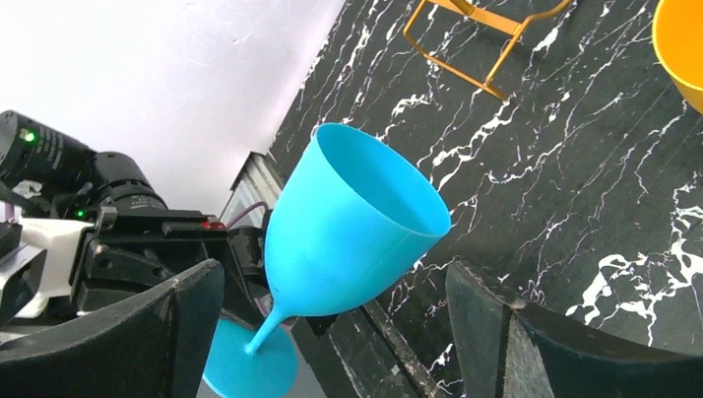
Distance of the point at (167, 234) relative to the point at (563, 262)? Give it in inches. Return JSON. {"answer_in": 13}
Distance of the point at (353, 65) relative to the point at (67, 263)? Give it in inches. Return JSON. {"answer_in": 19}
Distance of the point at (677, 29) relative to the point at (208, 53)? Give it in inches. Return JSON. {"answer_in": 25}
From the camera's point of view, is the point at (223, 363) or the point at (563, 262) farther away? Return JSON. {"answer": "point at (563, 262)"}
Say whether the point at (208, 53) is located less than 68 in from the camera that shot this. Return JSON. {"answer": true}
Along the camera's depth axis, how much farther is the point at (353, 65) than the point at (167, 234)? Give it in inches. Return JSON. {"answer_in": 14}
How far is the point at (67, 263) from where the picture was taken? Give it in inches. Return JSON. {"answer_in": 11}
